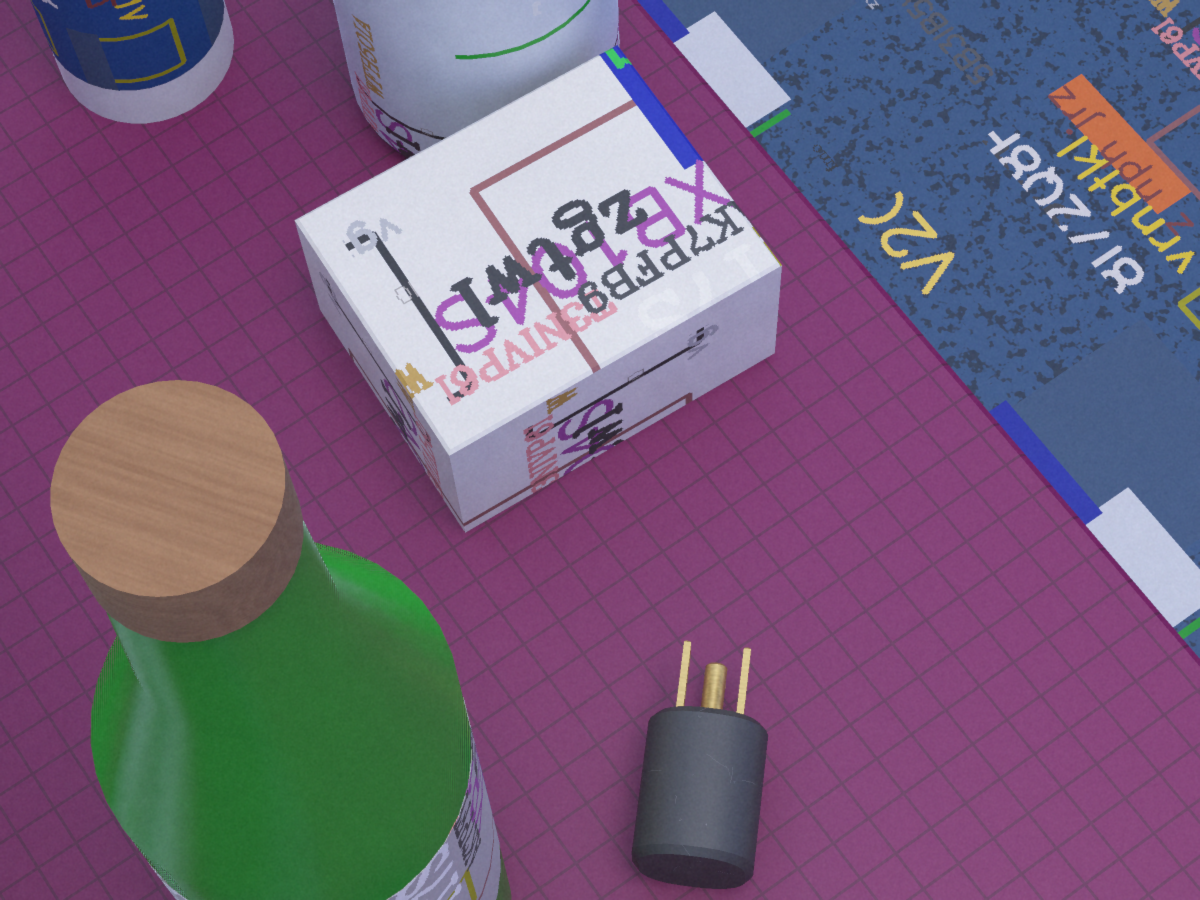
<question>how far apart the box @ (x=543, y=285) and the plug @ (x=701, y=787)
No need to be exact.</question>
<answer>114 millimetres</answer>
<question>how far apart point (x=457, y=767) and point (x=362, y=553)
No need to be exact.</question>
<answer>162 millimetres</answer>
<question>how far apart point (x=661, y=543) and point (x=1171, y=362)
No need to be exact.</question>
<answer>783 millimetres</answer>
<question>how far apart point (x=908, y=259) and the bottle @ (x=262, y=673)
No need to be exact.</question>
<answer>1004 millimetres</answer>
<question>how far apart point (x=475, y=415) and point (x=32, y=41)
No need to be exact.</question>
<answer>176 millimetres</answer>
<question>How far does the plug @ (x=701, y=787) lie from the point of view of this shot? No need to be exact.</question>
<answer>507 millimetres</answer>
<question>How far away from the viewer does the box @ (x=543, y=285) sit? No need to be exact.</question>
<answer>537 millimetres</answer>
